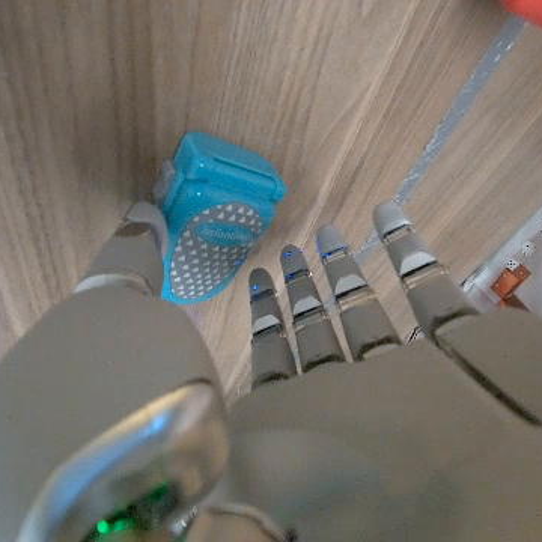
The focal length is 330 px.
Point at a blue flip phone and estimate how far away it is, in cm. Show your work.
Pixel: (220, 188)
Edge pixels: (156, 197), (252, 247)
Size in the image = √((252 - 156)² + (247 - 197)²) = 108 px
Real size ≈ 4.9 cm
Distance from the camera = focal length · real size / size in the image = 330 · 4.9 / 108 = 15.0 cm
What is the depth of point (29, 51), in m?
0.103
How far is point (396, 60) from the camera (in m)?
0.159
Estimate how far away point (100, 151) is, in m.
0.132
